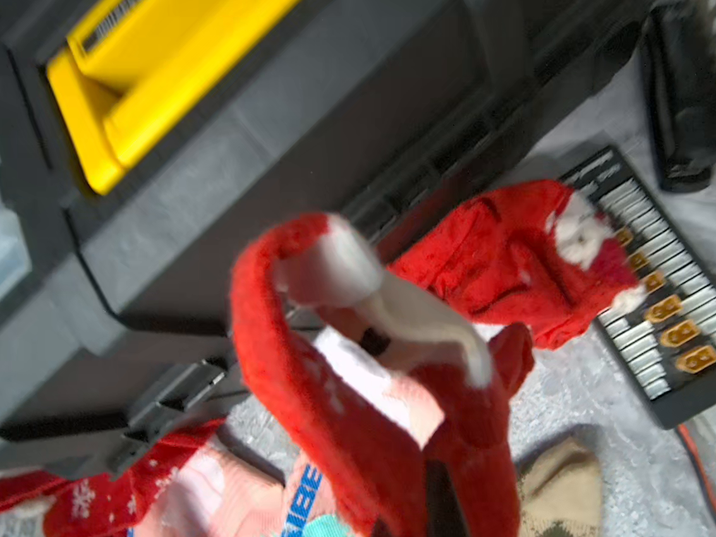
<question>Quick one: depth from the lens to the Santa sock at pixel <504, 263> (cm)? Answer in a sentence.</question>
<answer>From the viewpoint of this photo, the Santa sock at pixel <504, 263> is 23.3 cm away.</answer>
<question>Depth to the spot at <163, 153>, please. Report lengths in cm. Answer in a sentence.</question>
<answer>From where the picture was taken, the spot at <163, 153> is about 15.9 cm away.</answer>
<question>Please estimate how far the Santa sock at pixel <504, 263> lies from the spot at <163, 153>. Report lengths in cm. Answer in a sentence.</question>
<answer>As the crow flies, the Santa sock at pixel <504, 263> to the spot at <163, 153> is 17.1 cm.</answer>
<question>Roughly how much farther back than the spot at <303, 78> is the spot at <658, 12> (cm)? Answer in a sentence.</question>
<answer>How much farther the spot at <658, 12> is than the spot at <303, 78> from the camera: 7.5 cm.</answer>
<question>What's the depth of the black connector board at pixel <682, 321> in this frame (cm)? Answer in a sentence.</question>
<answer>The estimated depth of the black connector board at pixel <682, 321> from the camera is 20.8 cm.</answer>
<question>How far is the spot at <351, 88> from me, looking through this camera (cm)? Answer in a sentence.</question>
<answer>Relative to the camera, the spot at <351, 88> sits at a depth of 14.5 cm.</answer>
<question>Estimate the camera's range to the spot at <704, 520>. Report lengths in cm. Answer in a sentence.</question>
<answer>The distance from the camera to the spot at <704, 520> is 20.8 cm.</answer>
